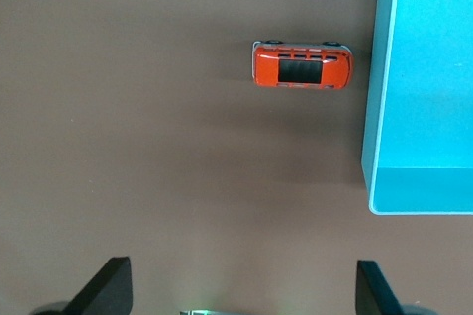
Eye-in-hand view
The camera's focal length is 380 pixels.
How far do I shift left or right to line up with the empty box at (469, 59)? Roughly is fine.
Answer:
266 mm to the right
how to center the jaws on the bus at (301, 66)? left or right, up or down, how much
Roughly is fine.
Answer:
47 mm to the right / 100 mm up
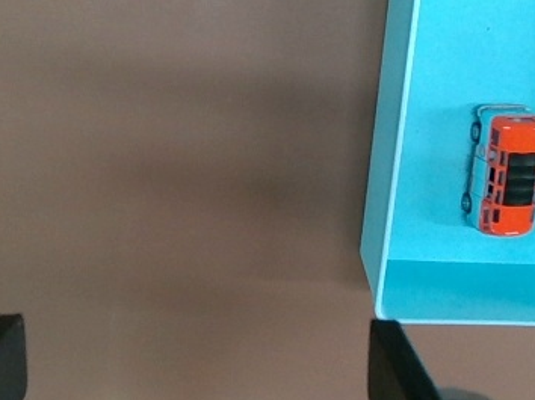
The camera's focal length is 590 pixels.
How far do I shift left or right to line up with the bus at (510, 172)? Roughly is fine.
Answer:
253 mm to the right
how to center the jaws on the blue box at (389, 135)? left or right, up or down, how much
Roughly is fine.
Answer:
136 mm to the right / 11 mm up
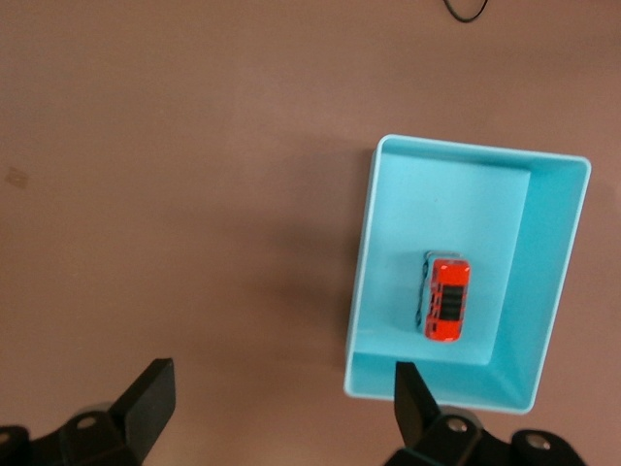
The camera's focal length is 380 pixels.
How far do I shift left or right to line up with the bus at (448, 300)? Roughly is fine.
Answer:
190 mm to the right
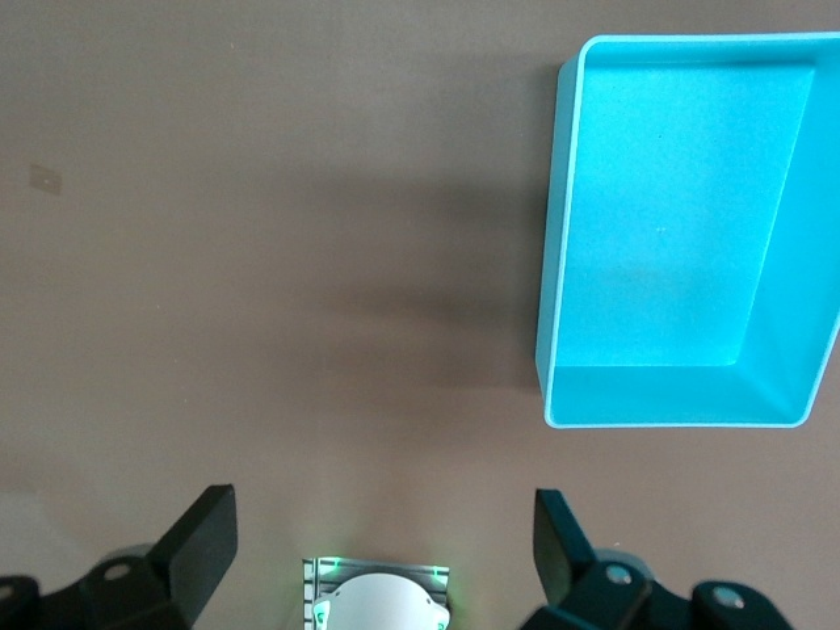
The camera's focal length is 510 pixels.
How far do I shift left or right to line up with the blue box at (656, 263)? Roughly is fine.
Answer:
248 mm to the right
